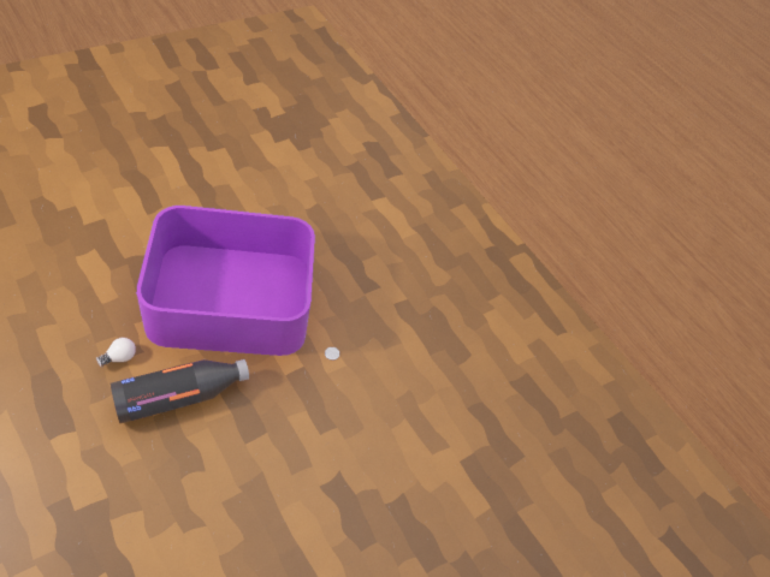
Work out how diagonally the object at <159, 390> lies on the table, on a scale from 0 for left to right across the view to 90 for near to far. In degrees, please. 23
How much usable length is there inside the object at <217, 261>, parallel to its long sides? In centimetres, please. 24
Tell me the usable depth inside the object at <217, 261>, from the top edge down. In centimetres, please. 9
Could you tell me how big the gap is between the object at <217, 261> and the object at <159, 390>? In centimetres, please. 3
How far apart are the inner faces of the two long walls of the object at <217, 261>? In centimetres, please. 19
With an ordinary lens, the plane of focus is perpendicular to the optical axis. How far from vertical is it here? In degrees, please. 52
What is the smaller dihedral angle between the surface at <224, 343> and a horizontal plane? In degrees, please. 90
